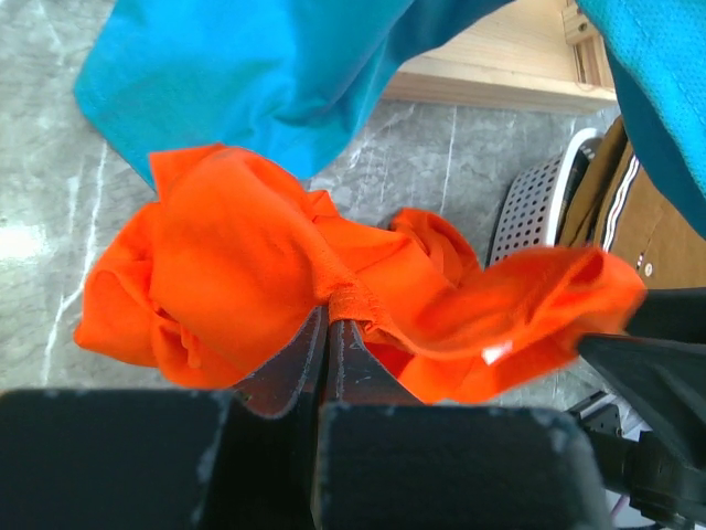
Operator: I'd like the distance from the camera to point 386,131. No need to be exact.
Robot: About 16 inches.
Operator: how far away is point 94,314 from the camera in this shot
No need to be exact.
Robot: About 9 inches.
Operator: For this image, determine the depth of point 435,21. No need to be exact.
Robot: About 9 inches.
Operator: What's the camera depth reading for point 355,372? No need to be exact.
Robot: About 4 inches.
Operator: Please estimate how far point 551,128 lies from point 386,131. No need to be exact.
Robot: About 11 inches.
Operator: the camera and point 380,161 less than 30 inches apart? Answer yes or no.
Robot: Yes.
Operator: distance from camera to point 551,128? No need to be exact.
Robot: About 22 inches.
